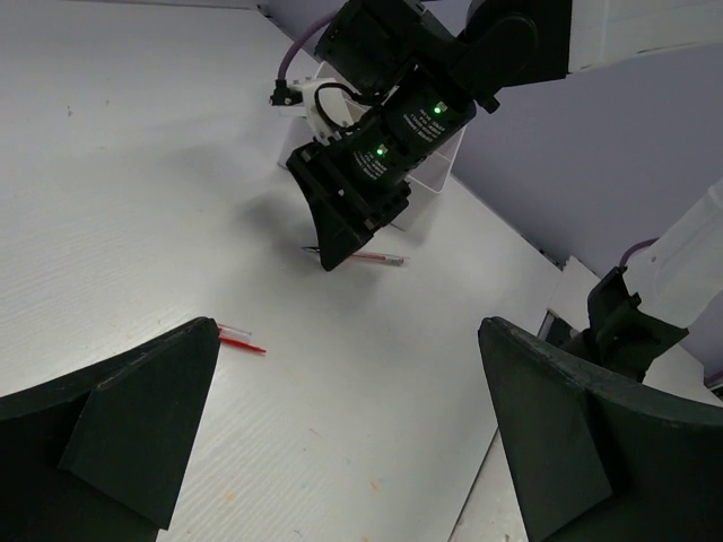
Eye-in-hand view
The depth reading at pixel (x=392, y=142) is 34.8 cm.
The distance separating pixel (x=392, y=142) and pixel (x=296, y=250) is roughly 15.5 cm.
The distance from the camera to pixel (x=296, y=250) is 44.7 cm.
